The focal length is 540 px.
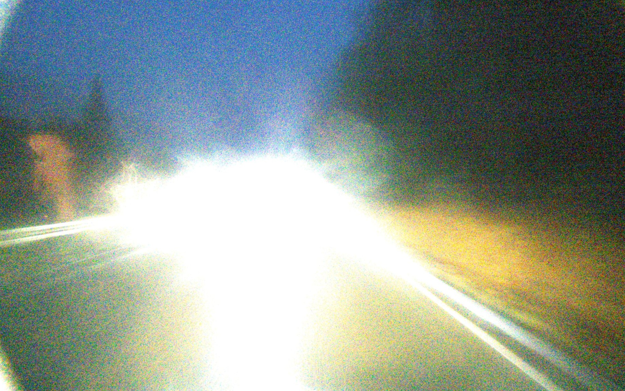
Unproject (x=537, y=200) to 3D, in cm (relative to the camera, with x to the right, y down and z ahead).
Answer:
(542, 10, 1305)

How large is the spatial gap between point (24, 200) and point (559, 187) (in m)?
32.5

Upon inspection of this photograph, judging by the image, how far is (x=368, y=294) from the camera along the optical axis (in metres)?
8.63

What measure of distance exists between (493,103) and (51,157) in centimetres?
5120

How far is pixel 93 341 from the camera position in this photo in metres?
5.85

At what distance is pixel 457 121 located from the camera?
77.1 feet

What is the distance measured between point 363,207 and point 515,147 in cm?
1875

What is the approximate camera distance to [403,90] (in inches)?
1418

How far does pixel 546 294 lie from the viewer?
25.4ft

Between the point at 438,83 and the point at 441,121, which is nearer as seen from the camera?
the point at 438,83

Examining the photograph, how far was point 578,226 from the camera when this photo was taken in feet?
31.6

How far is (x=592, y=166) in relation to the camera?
14.3 metres

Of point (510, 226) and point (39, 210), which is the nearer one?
point (510, 226)

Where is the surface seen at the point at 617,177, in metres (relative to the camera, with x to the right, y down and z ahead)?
(6.63, -0.37, 11.74)

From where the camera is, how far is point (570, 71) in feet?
46.9

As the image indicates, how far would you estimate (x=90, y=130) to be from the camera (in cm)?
5374

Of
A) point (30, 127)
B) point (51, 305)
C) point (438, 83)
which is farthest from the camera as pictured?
point (30, 127)

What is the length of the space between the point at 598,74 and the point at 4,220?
104ft

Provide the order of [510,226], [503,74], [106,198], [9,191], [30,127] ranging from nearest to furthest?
[510,226] → [503,74] → [9,191] → [30,127] → [106,198]

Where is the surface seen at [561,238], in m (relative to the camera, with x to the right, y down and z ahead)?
(4.36, 0.72, 9.49)

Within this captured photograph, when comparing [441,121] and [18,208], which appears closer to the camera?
[441,121]

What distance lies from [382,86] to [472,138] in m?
27.7

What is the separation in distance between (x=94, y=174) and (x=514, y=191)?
45820 millimetres
